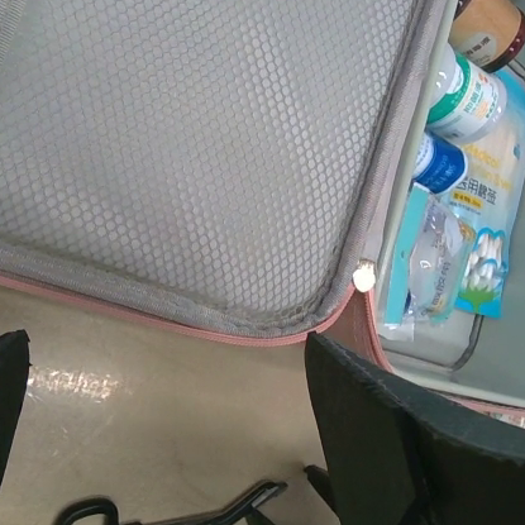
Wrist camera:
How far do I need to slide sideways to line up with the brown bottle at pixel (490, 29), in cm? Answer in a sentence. The sideways correction needed to align the end effector with the brown bottle at pixel (490, 29) is 18.3 cm to the right.
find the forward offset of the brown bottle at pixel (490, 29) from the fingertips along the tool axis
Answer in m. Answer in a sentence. Along where the gripper points, the separation between its tips and the brown bottle at pixel (490, 29) is 0.207 m.
